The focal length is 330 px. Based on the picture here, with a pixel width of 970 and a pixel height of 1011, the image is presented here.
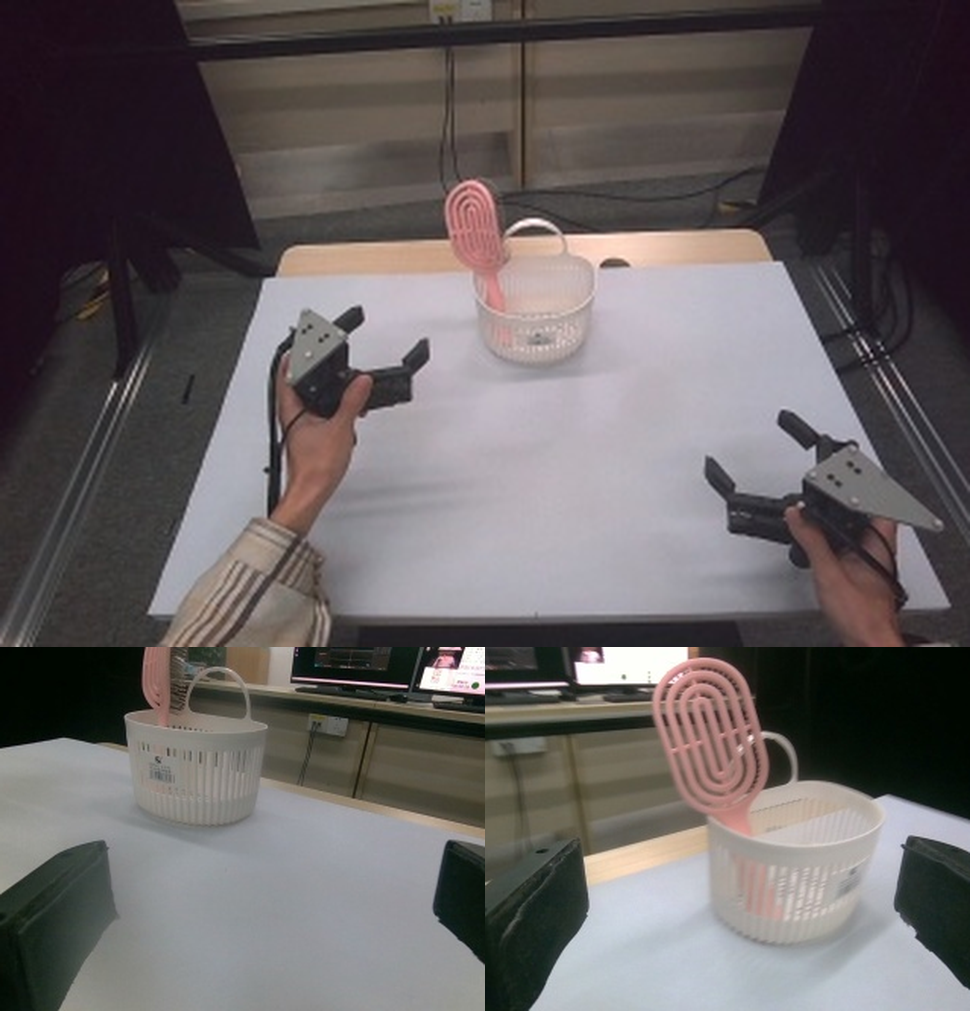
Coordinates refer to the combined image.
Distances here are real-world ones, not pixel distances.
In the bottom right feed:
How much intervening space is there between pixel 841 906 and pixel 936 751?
880 millimetres

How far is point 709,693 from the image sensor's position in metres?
0.239

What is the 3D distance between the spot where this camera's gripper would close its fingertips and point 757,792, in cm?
15.5

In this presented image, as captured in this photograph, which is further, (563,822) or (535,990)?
(563,822)

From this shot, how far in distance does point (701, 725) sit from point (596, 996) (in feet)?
0.685

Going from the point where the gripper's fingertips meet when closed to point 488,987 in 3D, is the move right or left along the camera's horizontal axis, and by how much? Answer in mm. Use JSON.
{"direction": "left", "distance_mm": 45}

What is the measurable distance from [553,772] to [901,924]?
1.301m

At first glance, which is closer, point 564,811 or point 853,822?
point 853,822

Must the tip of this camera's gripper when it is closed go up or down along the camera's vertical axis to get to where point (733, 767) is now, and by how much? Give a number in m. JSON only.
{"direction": "up", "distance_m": 0.054}

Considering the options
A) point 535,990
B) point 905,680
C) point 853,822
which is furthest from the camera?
point 905,680

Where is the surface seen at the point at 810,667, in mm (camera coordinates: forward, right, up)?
(1313, 324, 638)

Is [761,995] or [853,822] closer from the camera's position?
[761,995]

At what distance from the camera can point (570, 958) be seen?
0.828 feet

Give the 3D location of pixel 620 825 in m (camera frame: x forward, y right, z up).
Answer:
(1.586, -0.528, 0.019)

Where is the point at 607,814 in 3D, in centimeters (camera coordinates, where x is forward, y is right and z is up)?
(147.0, -55.4, 6.6)

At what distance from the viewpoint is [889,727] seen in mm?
1072

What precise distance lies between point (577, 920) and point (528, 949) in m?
0.020

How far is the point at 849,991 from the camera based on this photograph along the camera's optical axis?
0.798ft

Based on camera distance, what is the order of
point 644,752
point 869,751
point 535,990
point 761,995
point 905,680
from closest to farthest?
point 535,990
point 761,995
point 905,680
point 869,751
point 644,752

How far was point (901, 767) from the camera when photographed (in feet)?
3.459

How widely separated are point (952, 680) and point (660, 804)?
1.198m

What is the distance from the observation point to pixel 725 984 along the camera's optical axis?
24.1 cm

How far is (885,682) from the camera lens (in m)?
1.060

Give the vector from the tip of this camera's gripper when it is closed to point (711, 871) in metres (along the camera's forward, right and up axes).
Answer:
(0.174, -0.018, -0.031)

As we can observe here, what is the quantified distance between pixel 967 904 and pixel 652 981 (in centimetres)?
22.1

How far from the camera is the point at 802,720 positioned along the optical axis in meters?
1.381

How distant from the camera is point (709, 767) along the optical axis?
249mm
